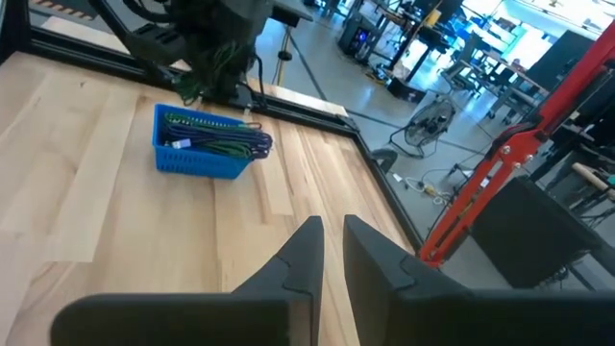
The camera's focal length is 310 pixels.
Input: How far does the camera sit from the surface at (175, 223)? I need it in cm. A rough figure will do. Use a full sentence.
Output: From the lens, the surface at (175, 223) is about 42 centimetres away.
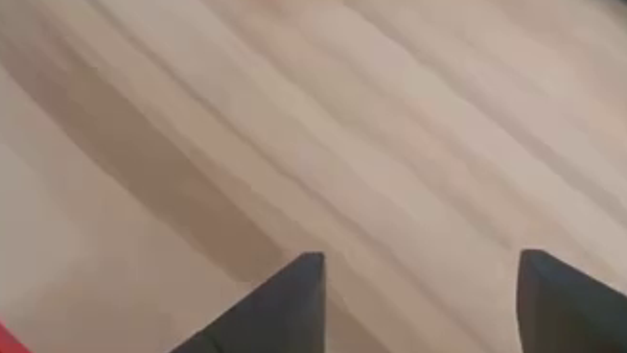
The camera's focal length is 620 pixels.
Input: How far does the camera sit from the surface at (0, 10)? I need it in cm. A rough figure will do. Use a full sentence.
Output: From the lens, the surface at (0, 10) is about 29 centimetres away.
